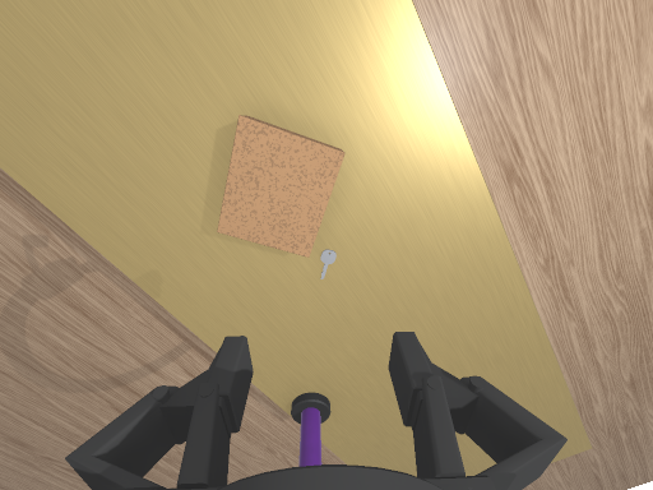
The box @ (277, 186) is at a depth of 36 cm.
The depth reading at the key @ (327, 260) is 47 cm.
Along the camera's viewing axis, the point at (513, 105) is 121 cm out.
